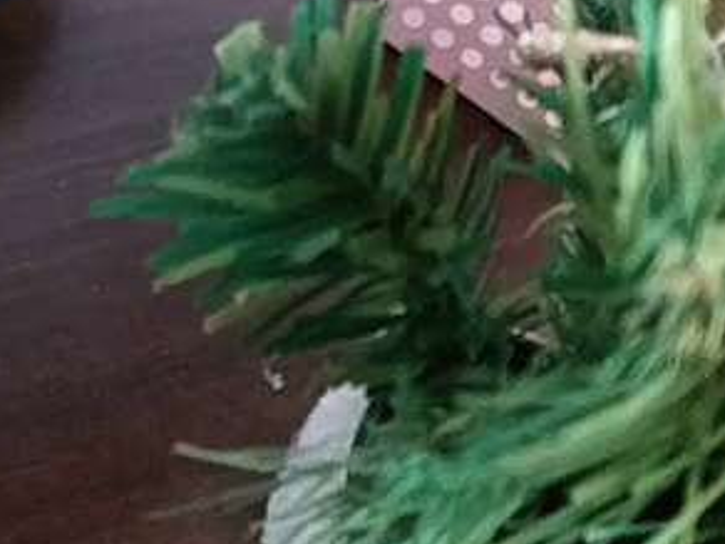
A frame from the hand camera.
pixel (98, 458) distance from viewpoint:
22 centimetres
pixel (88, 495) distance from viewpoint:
21 centimetres
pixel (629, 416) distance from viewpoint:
8 centimetres
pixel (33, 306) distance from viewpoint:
23 centimetres
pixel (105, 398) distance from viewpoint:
23 centimetres
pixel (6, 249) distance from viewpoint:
23 centimetres
